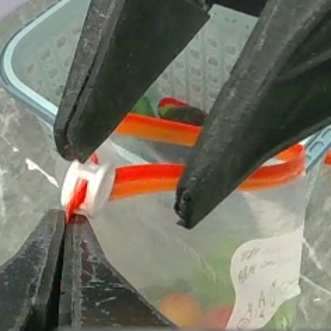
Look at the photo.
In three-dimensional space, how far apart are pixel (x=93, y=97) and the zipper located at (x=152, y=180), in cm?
3.4
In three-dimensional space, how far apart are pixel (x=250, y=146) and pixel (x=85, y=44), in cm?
4.4
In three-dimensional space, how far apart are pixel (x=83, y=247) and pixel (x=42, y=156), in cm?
52.1
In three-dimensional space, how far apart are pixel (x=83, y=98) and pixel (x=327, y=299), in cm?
41.8
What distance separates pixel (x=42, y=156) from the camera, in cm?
63.4
